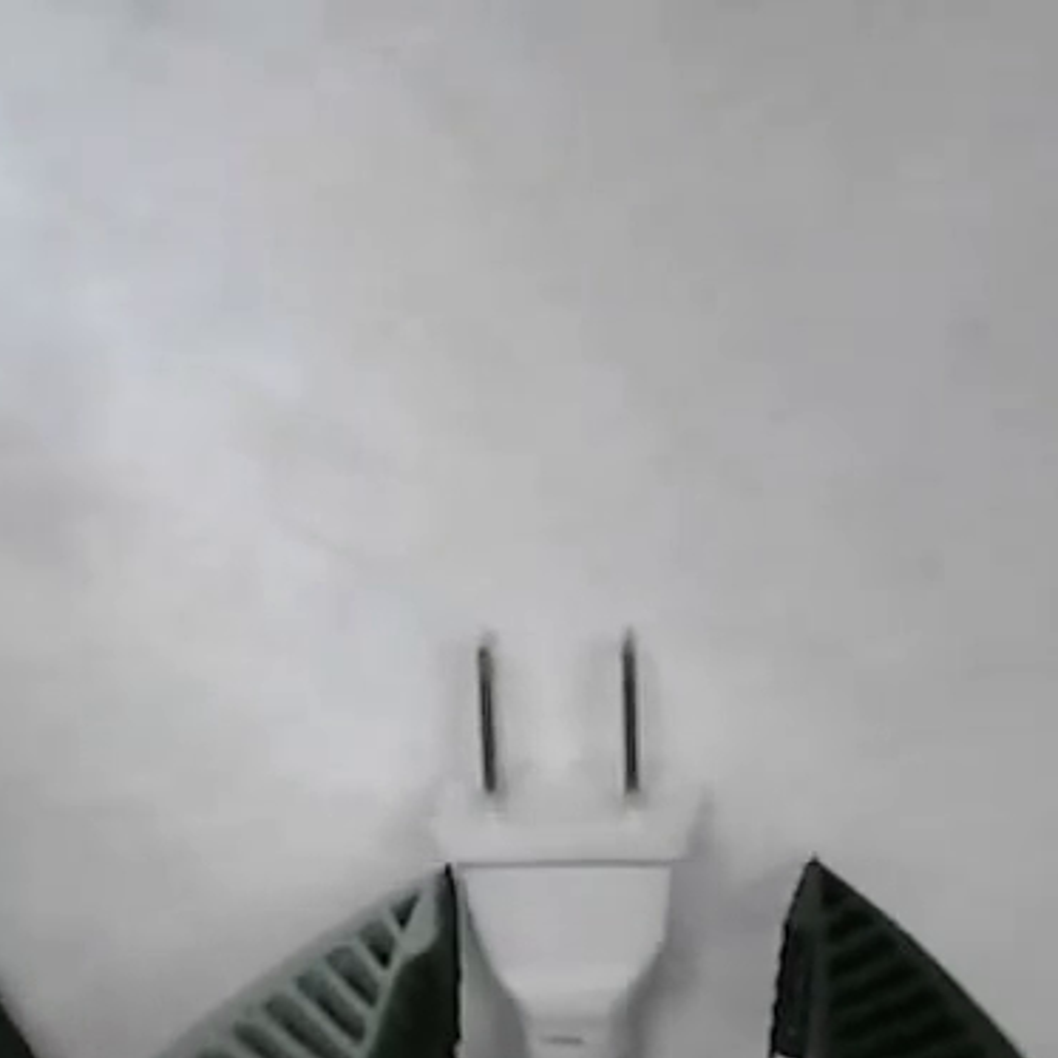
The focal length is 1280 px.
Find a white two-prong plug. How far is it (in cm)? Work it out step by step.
Position in the image: (565, 872)
Opposite edges: (455, 869), (664, 912)
Apparent size = √((664 − 455)² + (912 − 869)²) = 213 px
True size ≈ 2.1 cm
Depth = focal length × true size / apparent size = 1280 × 2.1 / 213 = 12.6 cm
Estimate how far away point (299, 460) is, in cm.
11.8
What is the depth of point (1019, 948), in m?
0.128
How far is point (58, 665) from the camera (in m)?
0.127
